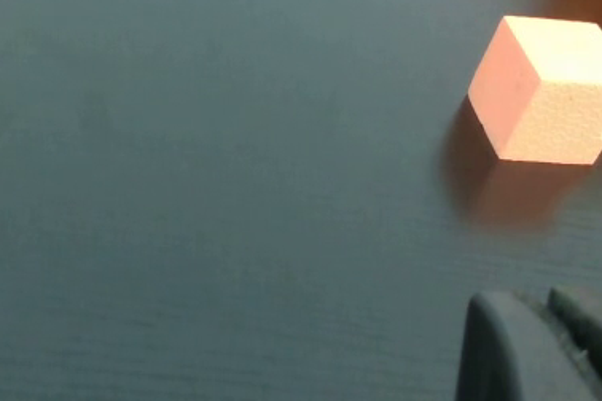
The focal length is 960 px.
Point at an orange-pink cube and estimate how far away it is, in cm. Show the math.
Location: (547, 89)
Edges: (545, 163), (560, 19)
Apparent size = √((560 - 545)² + (163 - 19)²) = 145 px
Physical size ≈ 5.2 cm
Depth = focal length · physical size / apparent size = 960 · 5.2 / 145 = 34.4 cm
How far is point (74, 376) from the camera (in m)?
0.247
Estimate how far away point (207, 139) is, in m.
0.324
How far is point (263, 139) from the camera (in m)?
0.329
